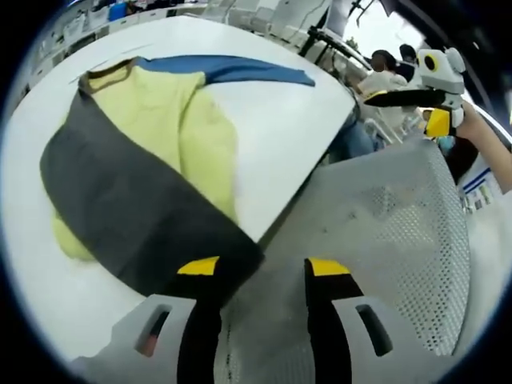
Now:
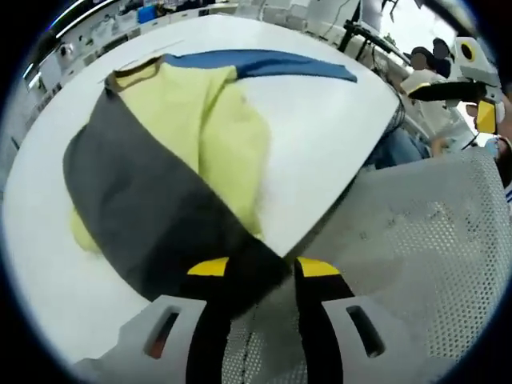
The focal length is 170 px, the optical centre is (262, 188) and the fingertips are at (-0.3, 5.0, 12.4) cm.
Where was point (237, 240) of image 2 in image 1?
[224, 239]
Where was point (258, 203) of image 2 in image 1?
[231, 199]
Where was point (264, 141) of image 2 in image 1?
[233, 142]
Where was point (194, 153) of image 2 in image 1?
[175, 154]
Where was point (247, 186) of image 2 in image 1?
[223, 183]
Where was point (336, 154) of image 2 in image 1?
[295, 151]
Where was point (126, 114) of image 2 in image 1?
[101, 117]
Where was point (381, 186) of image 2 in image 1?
[338, 178]
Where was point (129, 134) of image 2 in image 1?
[108, 137]
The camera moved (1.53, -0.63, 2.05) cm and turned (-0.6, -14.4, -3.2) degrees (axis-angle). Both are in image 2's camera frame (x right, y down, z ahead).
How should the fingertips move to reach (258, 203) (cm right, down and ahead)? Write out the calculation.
Same point in image 1: (231, 199)
Lens distortion: small
With the camera's turn undone = (231, 199) rotated by (0.6, 14.4, 3.2) degrees = (274, 197)
Parallax in x = 274 - 258 = 16 px
Pixels from centre = 274 - 262 = 12 px
Depth = (focal length · move right - pixels from centre · move ahead) / parallax = (170 · 1.53 - 12 · 2.05) / 16 = (260.1 - 24.6) / 16 = 235.5 / 16 = 14.7 cm
Right of the camera = (x - centre x) · depth / focal length = (258 - 262) · 14.7 / 170 = -0.3 cm
Down from the camera = (y - centre y) · depth / focal length = (203 - 188) · 14.7 / 170 = 1.3 cm
Offset = (right, down, depth) - fingertips = (-0.3, 1.3, 14.7) - (-0.3, 5.0, 12.4) = (0.0, -3.7, 2.3) cm
If I closed now, would that point be between the fingertips? no
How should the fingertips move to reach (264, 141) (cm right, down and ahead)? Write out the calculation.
Same point in image 1: (233, 142)
Lens distortion: too large to triangulate
Depth ≈ 16.4 cm
Right of the camera = (x - centre x) · depth / focal length = (264 - 262) · 16.4 / 170 = 0.2 cm
Down from the camera = (y - centre y) · depth / focal length = (141 - 188) · 16.4 / 170 = -4.5 cm
Offset = (right, down, depth) - fingertips = (0.2, -4.5, 16.4) - (-0.3, 5.0, 12.4) = (0.5, -9.5, 4.0) cm
If I closed now, would that point be between the fingertips? no
